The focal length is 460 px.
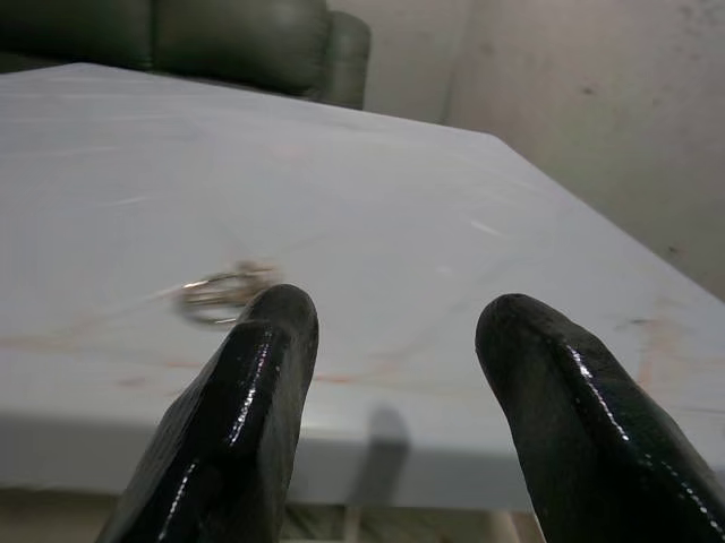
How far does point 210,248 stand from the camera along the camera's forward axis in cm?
28.6

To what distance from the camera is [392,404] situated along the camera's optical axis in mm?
195

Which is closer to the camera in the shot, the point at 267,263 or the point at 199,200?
the point at 267,263

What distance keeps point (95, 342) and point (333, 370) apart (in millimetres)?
104

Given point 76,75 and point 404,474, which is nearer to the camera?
point 404,474

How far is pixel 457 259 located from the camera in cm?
34.2

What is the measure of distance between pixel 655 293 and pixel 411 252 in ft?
0.64

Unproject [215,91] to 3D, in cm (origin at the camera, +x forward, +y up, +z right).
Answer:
(77.6, 31.2, -25.3)

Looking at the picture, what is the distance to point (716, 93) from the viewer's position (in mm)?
776

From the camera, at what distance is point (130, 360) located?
19.2 cm

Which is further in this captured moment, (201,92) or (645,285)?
(201,92)

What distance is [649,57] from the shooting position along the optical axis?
2.711 ft

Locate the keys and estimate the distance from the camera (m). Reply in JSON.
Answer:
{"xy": [216, 292], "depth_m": 0.243}

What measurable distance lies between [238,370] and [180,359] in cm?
14.7

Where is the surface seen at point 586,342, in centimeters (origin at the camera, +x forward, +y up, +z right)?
(7.4, -1.1, 3.7)

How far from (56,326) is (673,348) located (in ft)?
1.11

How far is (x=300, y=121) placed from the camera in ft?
2.34

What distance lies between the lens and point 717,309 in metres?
0.34
